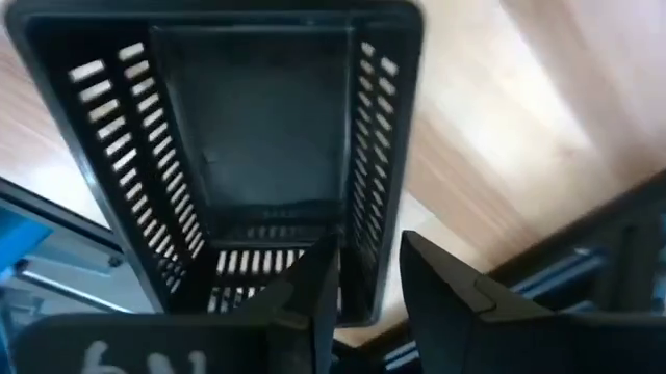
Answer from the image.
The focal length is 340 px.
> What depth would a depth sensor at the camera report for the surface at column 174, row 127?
173 millimetres.
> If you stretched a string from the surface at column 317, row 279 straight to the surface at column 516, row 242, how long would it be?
227 millimetres.
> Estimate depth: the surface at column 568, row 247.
236 millimetres.
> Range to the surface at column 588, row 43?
162 millimetres.
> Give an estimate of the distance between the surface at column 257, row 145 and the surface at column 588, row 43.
173 millimetres.
